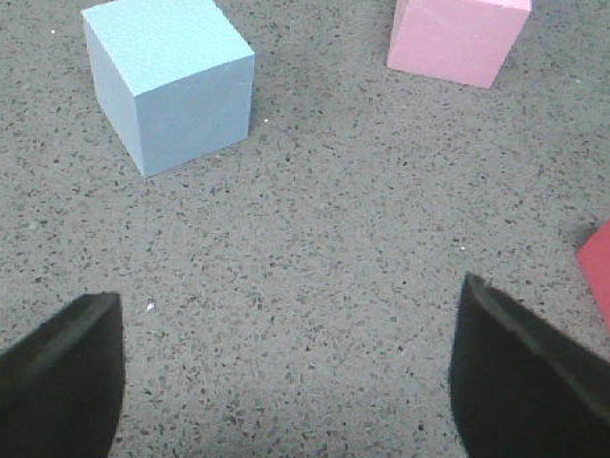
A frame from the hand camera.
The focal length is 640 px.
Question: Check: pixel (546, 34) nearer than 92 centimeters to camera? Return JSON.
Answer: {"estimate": true}

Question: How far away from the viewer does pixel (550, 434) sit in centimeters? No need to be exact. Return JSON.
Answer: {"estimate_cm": 9}

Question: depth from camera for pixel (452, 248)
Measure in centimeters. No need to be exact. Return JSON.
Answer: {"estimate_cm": 32}

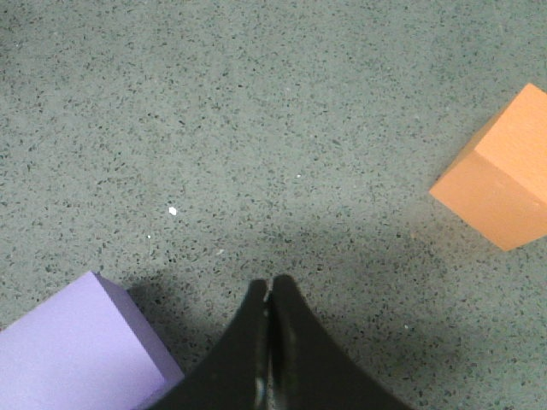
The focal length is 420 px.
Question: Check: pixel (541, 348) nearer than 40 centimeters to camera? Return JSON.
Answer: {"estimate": true}

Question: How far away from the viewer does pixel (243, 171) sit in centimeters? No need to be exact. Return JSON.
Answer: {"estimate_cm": 28}

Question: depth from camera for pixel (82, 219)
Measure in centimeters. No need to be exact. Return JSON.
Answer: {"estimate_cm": 26}

